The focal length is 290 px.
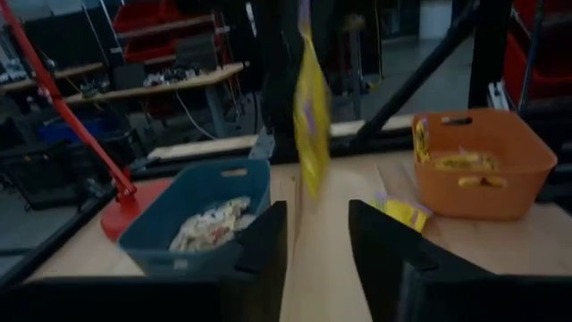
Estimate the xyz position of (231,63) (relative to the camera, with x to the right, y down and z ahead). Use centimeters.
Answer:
(-61.9, -111.1, 320.0)

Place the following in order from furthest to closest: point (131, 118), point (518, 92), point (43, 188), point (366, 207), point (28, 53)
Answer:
point (131, 118)
point (43, 188)
point (518, 92)
point (28, 53)
point (366, 207)

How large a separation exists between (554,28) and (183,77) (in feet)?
7.997

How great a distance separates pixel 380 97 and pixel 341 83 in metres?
0.471

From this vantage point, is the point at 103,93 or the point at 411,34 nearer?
the point at 103,93

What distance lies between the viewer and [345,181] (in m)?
0.495

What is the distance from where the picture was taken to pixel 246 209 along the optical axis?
17.43 inches

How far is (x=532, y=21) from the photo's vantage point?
112.4cm

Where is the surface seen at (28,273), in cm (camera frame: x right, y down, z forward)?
(-37.8, 16.0, 41.7)

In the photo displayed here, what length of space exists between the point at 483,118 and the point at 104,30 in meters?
4.196

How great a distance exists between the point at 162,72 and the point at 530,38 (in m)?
2.549

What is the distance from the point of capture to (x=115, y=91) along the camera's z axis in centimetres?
262.5

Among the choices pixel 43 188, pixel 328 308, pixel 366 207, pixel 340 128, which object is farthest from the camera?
pixel 43 188

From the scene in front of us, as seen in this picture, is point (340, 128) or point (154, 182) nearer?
point (154, 182)

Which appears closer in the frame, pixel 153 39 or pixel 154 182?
pixel 154 182

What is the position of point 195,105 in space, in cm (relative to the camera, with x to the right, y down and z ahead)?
(-98.2, -61.8, 306.5)

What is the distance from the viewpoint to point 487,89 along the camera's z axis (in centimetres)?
48.5

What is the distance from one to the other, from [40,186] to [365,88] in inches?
139.24

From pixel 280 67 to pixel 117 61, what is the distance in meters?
3.749

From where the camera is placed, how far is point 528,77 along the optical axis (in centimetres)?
113.1

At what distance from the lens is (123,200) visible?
1.594ft

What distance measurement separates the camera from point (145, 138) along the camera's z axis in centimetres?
330.6

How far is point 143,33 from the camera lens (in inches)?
124.46
